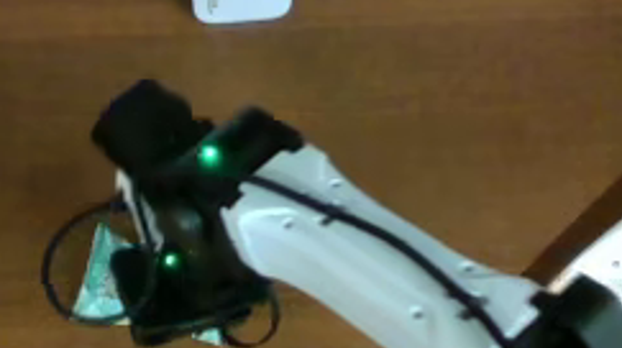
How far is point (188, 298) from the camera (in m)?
0.780
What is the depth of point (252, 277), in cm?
82.4
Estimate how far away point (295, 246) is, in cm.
59.4
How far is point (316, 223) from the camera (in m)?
0.591
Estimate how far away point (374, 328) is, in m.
0.578
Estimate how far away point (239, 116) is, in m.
0.662
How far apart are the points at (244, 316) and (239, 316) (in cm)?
0.4
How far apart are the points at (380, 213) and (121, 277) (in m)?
0.260
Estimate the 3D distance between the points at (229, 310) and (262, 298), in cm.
2.8
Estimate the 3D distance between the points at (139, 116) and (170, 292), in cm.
13.2
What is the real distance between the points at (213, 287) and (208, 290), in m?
0.005
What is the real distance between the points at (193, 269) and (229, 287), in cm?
3.5
